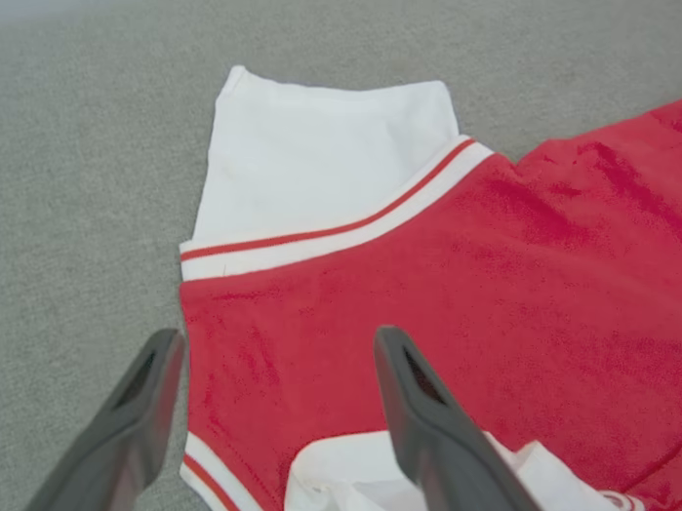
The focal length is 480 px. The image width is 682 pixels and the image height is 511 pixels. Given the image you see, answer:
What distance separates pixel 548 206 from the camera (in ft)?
0.846

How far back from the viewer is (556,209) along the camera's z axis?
258mm

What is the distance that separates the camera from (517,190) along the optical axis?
257mm

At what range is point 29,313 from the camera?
7.28 inches

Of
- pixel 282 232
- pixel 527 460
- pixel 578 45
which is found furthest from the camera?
pixel 578 45

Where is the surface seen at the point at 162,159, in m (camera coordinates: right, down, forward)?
(-0.093, -0.050, 0.240)

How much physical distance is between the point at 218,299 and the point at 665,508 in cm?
19.9

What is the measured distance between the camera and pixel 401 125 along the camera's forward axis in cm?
26.6

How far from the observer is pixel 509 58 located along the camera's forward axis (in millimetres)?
334

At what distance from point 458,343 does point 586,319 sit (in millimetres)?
65

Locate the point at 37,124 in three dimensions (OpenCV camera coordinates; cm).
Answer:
(-16.5, -7.2, 24.1)

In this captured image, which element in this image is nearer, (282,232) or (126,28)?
(282,232)

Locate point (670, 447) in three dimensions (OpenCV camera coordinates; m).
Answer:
(0.139, 0.082, 0.221)

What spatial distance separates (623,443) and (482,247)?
0.101 metres

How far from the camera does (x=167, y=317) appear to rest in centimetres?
19.5

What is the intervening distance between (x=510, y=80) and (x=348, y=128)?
123mm

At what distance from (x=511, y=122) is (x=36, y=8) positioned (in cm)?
50.6

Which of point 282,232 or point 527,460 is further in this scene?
point 282,232

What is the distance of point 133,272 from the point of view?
7.99 inches

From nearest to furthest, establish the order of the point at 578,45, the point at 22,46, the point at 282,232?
the point at 282,232, the point at 22,46, the point at 578,45

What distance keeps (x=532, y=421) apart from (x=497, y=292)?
0.058 metres

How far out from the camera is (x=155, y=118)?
25.5 cm

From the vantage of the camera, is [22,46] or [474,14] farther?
[474,14]
